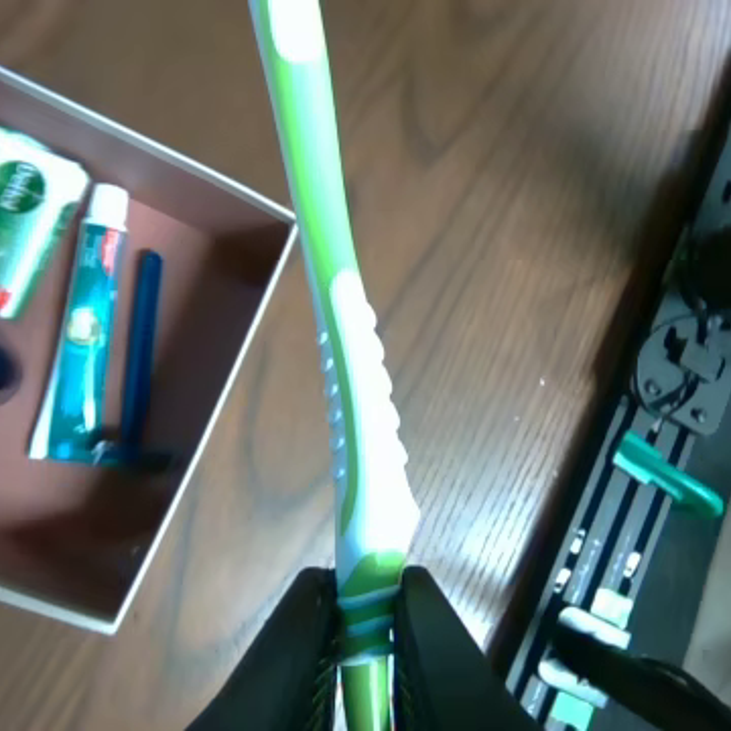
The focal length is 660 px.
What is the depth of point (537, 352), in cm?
41.3
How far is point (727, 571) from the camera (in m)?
1.283
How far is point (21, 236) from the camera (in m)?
0.317
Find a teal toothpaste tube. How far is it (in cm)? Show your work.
Location: (68, 429)
Edge pixels: (63, 460), (118, 187)
Size in the image = √((118 − 63)² + (460 − 187)²) = 278 px
Real size ≈ 14.3 cm
Distance from the camera = focal length × real size / size in the image = 660 × 14.3 / 278 = 33.9 cm
